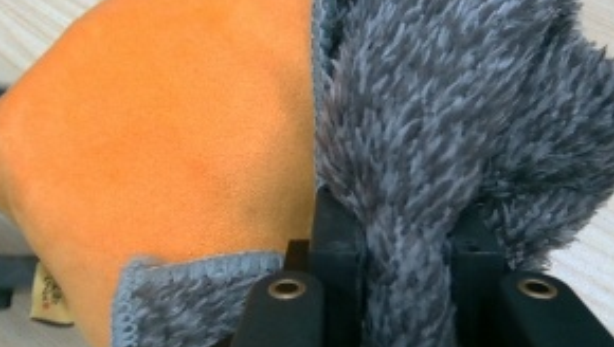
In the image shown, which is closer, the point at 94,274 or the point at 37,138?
the point at 94,274

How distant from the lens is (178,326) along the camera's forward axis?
0.082 meters

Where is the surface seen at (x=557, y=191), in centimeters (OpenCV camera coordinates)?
(5.1, 0.4, 8.9)

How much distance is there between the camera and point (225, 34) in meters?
0.127

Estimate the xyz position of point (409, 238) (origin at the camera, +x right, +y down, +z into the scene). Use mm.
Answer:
(17, 11, 76)

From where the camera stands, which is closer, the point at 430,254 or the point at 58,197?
the point at 430,254

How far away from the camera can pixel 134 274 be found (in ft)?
0.283

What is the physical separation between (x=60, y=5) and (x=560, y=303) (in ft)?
0.892

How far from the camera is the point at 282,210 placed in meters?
0.098

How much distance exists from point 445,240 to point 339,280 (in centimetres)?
1.9

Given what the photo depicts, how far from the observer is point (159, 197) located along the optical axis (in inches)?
4.64

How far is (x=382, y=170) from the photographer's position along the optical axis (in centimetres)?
7.9

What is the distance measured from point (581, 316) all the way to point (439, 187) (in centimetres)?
2.9

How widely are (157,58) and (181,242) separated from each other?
0.052 meters

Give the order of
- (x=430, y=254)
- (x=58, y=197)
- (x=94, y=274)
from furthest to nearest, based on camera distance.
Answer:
(x=58, y=197), (x=94, y=274), (x=430, y=254)

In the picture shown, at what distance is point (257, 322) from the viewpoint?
0.209 ft

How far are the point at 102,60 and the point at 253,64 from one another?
1.58 inches

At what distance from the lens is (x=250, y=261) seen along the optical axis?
87 millimetres

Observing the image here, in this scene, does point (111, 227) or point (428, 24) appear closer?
point (428, 24)

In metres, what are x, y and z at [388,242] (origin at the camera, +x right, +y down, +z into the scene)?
(0.014, 0.012, 0.077)

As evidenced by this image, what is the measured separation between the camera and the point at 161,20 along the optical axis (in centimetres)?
13.0

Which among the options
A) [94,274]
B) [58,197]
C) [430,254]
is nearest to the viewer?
[430,254]
